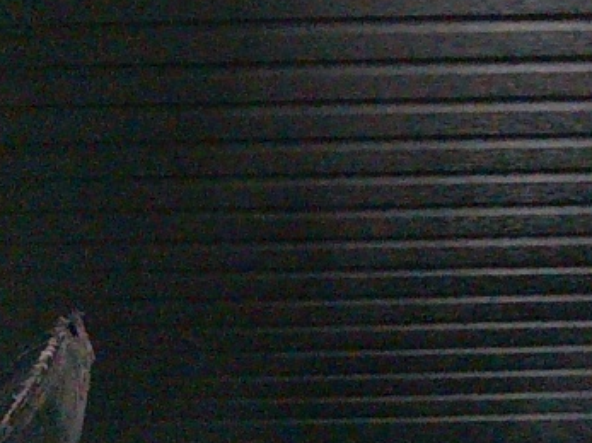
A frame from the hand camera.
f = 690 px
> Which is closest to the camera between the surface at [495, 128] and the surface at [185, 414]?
The surface at [495, 128].
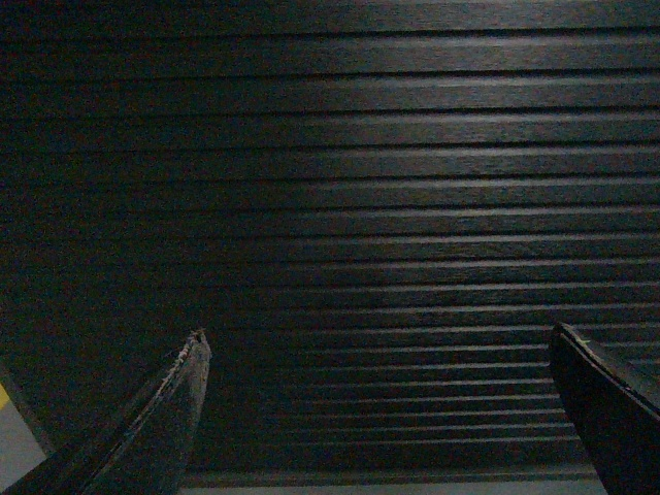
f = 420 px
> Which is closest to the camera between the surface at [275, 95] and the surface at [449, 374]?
The surface at [275, 95].
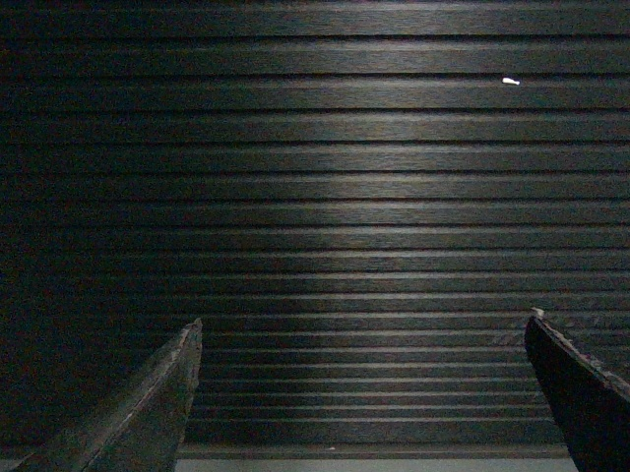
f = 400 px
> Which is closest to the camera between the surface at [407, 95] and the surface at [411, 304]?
The surface at [407, 95].
